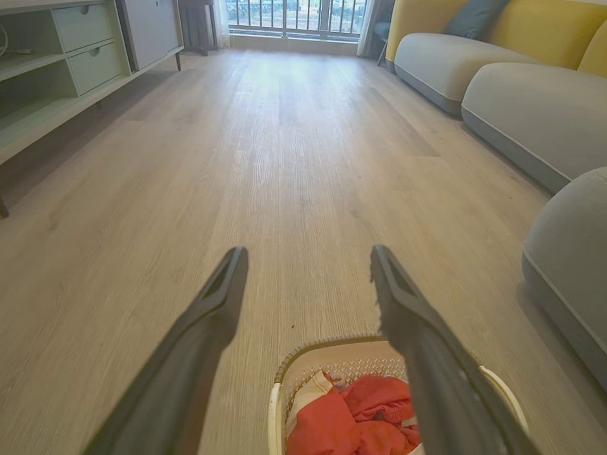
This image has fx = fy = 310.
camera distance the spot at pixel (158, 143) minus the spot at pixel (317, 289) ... 59.7 cm.
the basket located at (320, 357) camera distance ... 46.7 cm.
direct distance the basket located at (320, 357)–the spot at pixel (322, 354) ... 0.7 cm.
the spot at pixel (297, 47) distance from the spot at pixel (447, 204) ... 317.0 cm.
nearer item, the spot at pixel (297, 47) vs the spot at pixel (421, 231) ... The spot at pixel (421, 231).
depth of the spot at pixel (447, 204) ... 105.7 cm.
